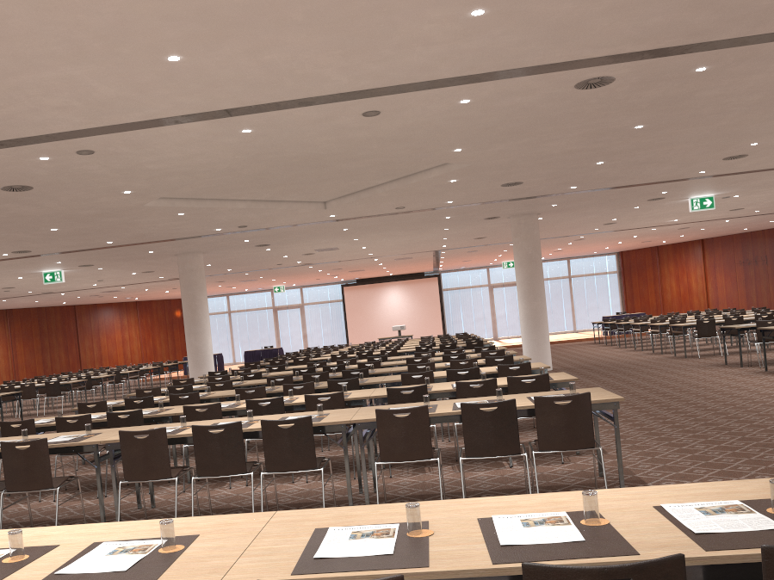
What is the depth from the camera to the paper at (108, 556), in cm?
299.1
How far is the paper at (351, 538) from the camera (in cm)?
287.4
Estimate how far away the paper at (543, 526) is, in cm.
280.9
